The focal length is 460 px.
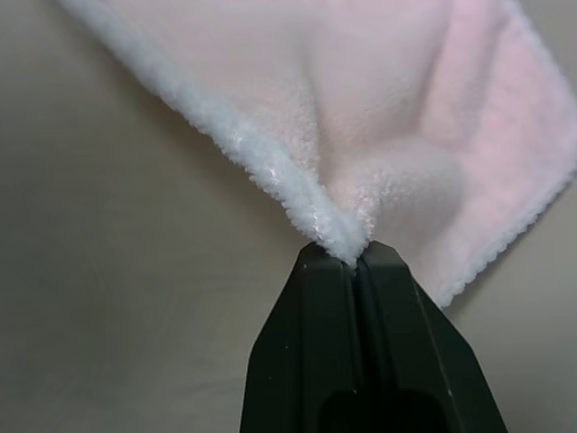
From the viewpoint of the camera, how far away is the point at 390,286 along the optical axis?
7.3 cm

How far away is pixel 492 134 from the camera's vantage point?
0.186m

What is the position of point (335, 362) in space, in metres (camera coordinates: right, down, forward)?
(0.006, 0.020, 0.062)

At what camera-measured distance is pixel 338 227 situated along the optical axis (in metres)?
0.084

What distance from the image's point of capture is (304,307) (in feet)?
0.227

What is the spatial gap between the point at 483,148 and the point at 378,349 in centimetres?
14.3

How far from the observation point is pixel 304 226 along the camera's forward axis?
8.8 cm

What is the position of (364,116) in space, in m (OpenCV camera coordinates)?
(0.023, -0.031, 0.138)

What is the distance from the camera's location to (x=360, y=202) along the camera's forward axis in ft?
0.359

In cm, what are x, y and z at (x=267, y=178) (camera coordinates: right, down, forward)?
(-0.4, -0.7, 8.8)

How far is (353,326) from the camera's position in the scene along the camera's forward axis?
6.6 cm

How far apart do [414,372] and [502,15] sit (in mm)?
191

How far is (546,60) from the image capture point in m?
0.201

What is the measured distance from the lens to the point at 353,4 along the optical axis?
16.2cm
